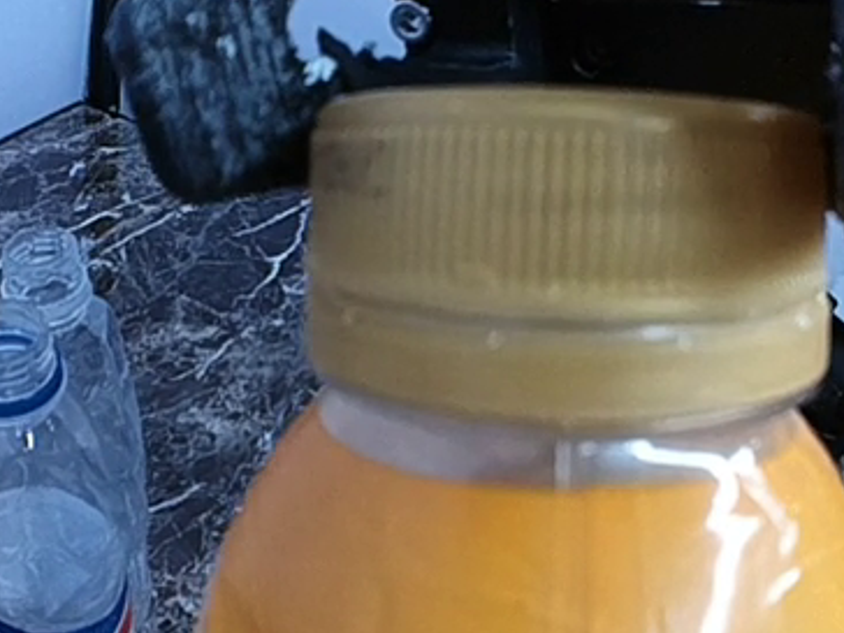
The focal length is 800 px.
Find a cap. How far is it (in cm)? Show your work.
Position in the image: (550, 256)
Edges: (567, 425), (573, 89)
Span in the image = sqrt((573 - 567)^2 + (425 - 89)^2) = 336 px
True span: about 2.3 cm
Distance from the camera = focal length * true span / span in the image = 800 * 2.3 / 336 = 5.5 cm
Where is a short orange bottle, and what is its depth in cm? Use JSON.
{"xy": [546, 613], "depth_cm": 5.1}
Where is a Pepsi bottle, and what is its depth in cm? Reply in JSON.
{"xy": [31, 492], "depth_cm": 17.7}
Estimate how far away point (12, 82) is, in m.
0.671
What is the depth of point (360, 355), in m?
0.058
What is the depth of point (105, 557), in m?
0.202
